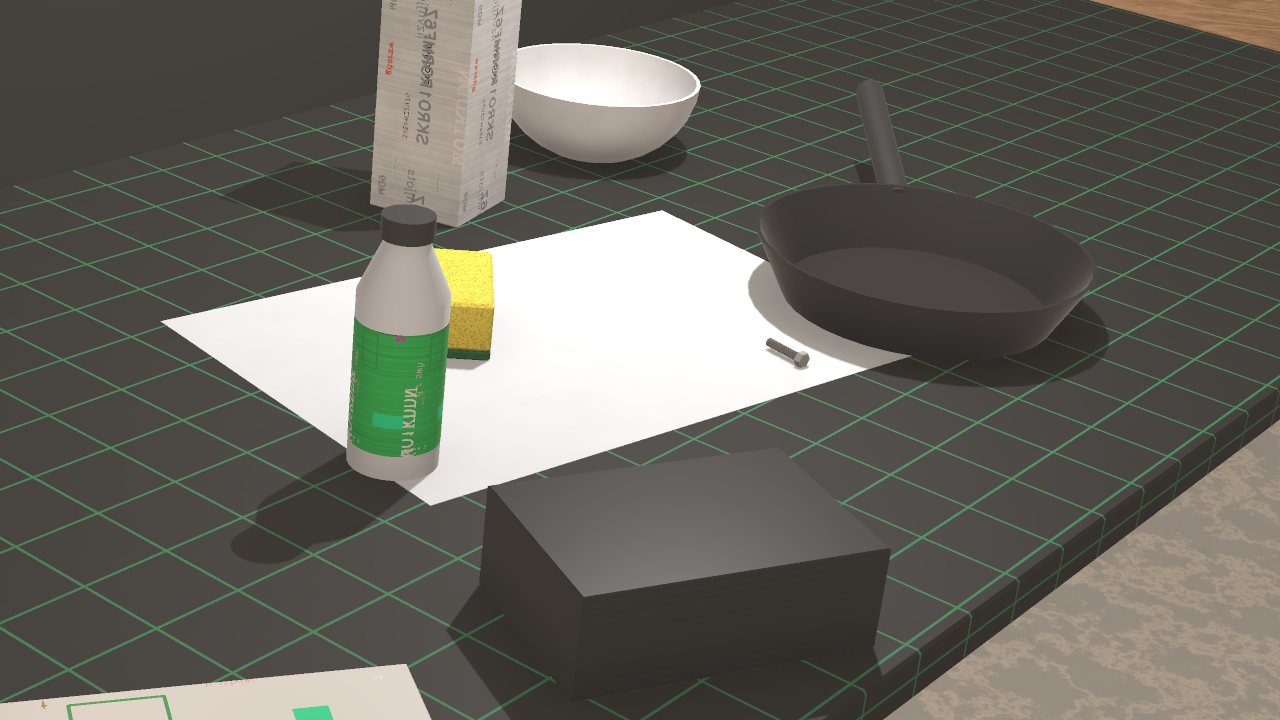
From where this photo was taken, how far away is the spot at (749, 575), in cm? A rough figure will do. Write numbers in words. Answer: one hundred five centimetres
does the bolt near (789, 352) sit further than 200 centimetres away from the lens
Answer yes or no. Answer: no
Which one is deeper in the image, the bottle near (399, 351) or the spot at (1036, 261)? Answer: the spot at (1036, 261)
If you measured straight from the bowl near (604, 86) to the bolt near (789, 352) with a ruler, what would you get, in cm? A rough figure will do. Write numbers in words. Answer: forty-eight centimetres
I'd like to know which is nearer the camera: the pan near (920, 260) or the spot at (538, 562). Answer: the spot at (538, 562)
